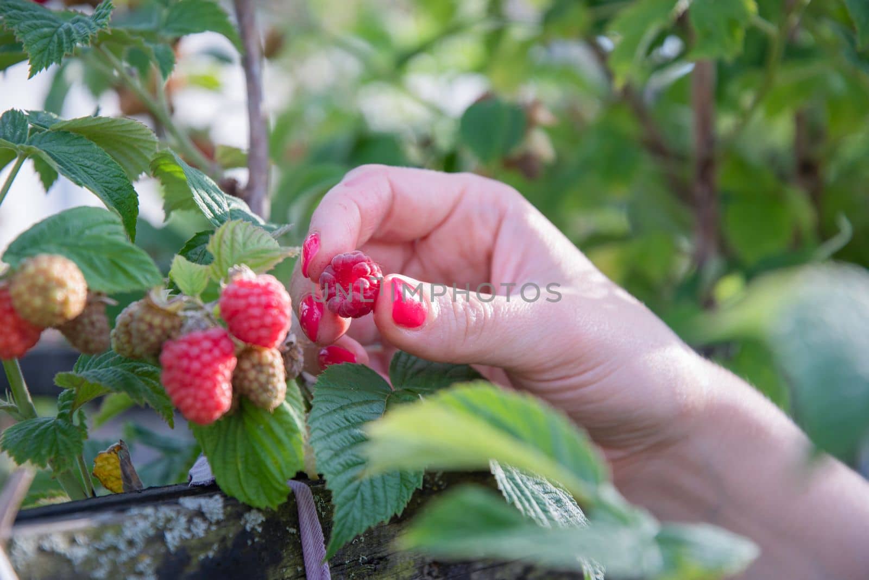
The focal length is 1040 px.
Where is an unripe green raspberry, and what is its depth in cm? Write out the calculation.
Pixel: (49, 290)
Edge pixels: (8, 288), (87, 292)
Size in the image = sqrt((87 - 8)^2 + (292 - 288)^2) = 79 px
Physical size ≈ 1.7 cm
Distance = focal length * physical size / size in the image = 1040 * 1.7 / 79 = 22.4 cm
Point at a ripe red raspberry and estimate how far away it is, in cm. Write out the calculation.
Pixel: (199, 374)
Edge pixels: (199, 330), (200, 424)
Size in the image = sqrt((200 - 199)^2 + (424 - 330)^2) = 94 px
Physical size ≈ 2.1 cm
Distance = focal length * physical size / size in the image = 1040 * 2.1 / 94 = 23.2 cm
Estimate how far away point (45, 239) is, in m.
0.24
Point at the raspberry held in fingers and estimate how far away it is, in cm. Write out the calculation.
Pixel: (351, 284)
Edge pixels: (345, 317), (357, 249)
Size in the image = sqrt((357 - 345)^2 + (317 - 249)^2) = 69 px
Physical size ≈ 2.0 cm
Distance = focal length * physical size / size in the image = 1040 * 2.0 / 69 = 30.1 cm
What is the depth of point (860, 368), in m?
0.19
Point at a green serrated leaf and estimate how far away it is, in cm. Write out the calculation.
Pixel: (486, 438)
Edge pixels: (367, 426), (599, 454)
Size in the image = sqrt((599 - 367)^2 + (454 - 426)^2) = 234 px
Physical size ≈ 4.4 cm
Distance = focal length * physical size / size in the image = 1040 * 4.4 / 234 = 19.6 cm
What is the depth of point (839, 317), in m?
0.20
